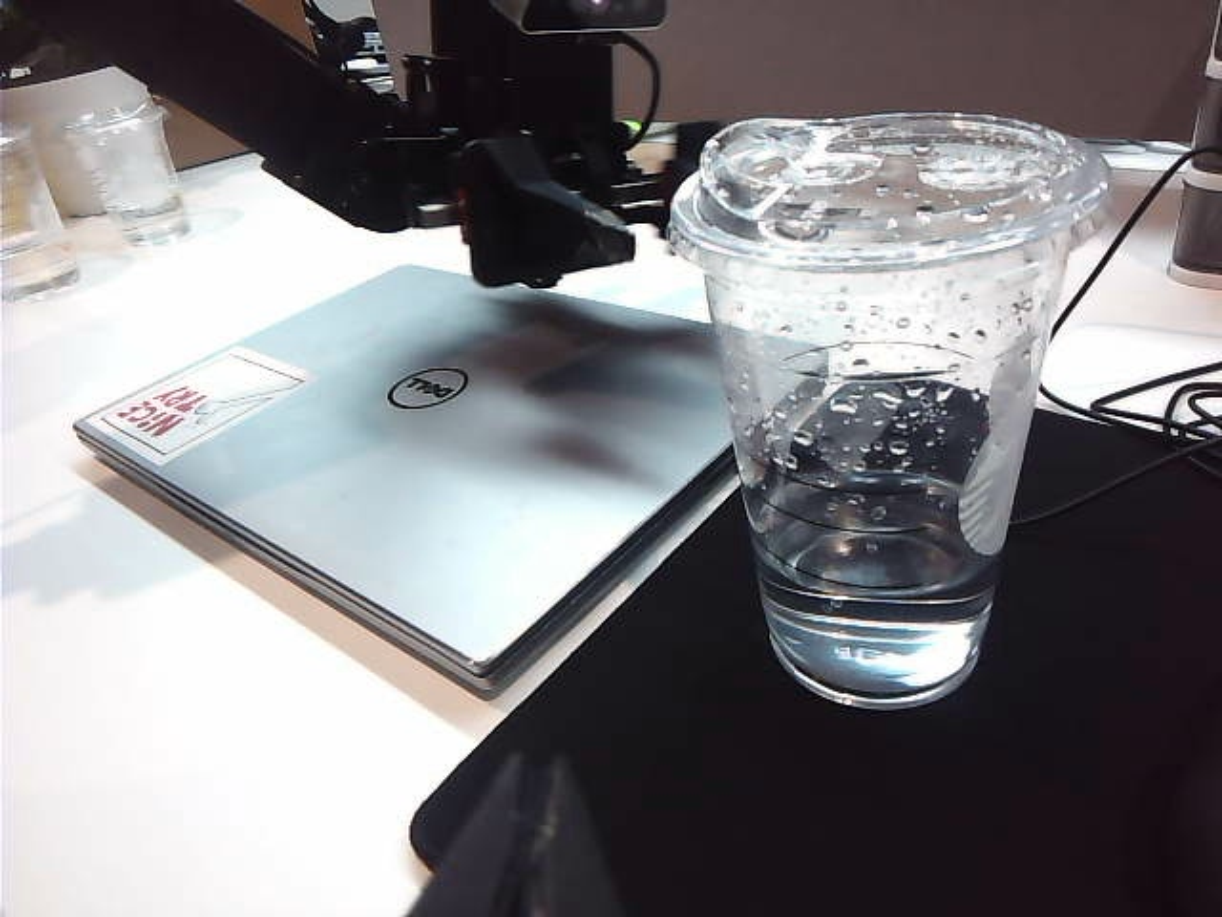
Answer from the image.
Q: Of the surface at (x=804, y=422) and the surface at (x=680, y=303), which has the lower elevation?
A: the surface at (x=680, y=303)
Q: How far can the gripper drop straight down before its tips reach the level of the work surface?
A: 130 mm
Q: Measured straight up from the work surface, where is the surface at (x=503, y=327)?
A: 17 mm
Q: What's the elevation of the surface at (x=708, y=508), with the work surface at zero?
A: 0 mm
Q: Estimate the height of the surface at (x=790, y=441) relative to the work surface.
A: 97 mm
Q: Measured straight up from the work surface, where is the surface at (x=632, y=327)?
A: 17 mm
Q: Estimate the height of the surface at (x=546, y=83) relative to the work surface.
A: 140 mm
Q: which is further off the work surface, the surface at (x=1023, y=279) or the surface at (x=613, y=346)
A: the surface at (x=1023, y=279)
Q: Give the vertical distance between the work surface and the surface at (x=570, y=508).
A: 15 mm
